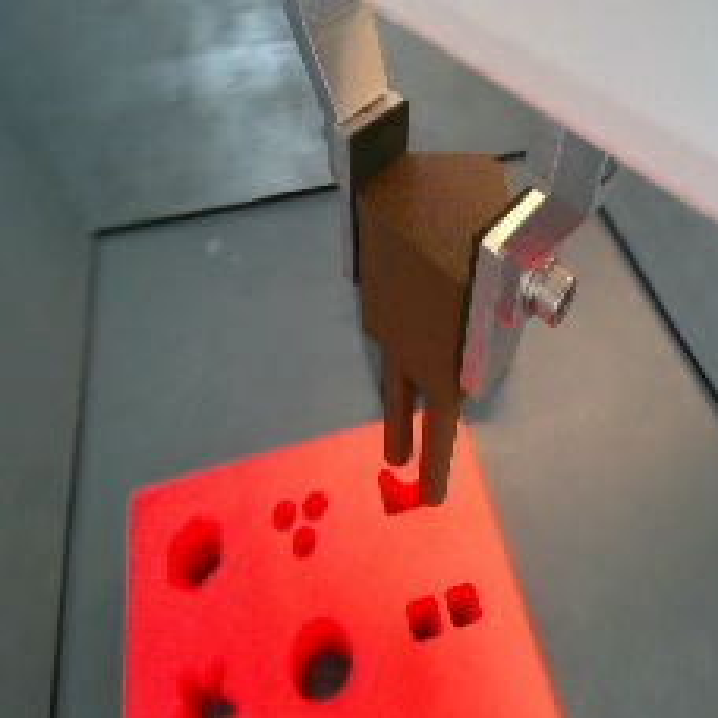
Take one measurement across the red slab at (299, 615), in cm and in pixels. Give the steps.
Real size ≈ 23.5 cm
Edge pixels: (127, 615), (524, 615)
Apparent size = 524 - 127 = 397 px
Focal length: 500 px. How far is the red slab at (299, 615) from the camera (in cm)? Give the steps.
Distance from the camera = focal length · real size / apparent size = 500 · 23.5 / 397 = 29.6 cm
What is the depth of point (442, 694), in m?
0.274
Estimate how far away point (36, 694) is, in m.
0.299
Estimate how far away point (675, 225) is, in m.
0.481
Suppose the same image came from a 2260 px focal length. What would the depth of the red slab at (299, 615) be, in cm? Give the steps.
Distance from the camera = focal length · real size / apparent size = 2260 · 23.5 / 397 = 133.8 cm
